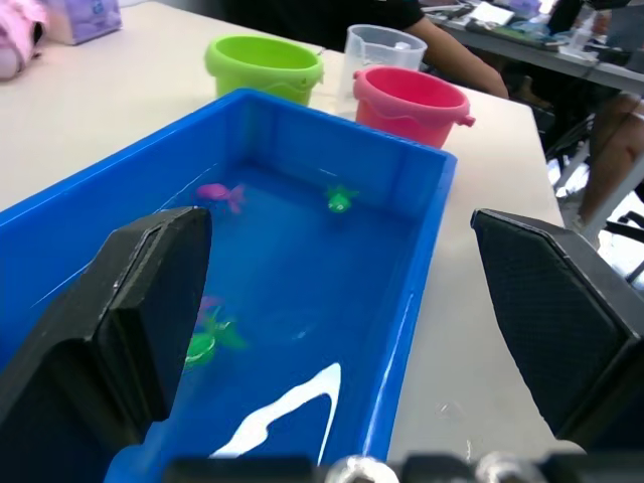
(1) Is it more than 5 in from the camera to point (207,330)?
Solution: yes
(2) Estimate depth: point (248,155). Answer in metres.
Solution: 0.362 m
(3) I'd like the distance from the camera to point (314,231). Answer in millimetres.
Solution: 312 mm
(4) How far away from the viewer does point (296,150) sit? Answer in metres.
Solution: 0.341 m
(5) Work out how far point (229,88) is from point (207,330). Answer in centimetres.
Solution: 23.2 cm
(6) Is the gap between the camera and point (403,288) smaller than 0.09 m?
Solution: no
